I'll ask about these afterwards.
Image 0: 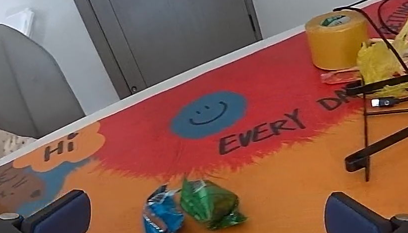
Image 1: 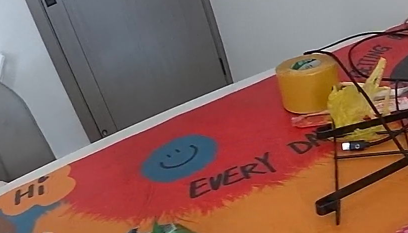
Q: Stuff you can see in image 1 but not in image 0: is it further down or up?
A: up
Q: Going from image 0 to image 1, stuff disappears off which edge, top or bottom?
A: bottom
